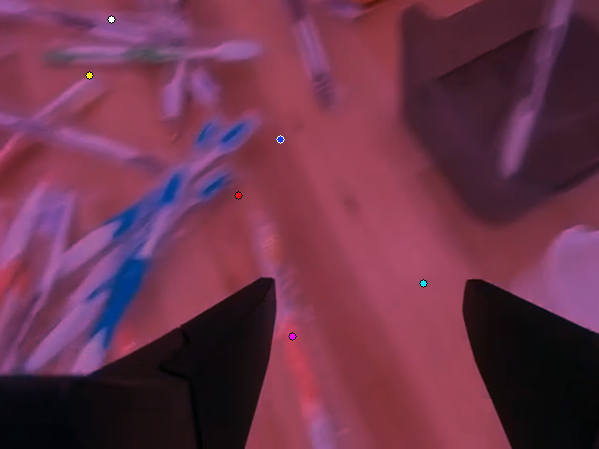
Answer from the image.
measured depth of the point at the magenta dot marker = 26cm.
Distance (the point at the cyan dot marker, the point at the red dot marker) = 14cm.
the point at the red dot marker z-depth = 29cm.
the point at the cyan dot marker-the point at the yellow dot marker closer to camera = The point at the cyan dot marker.
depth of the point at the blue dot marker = 30cm.
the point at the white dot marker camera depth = 34cm.
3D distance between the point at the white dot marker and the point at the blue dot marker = 18cm.
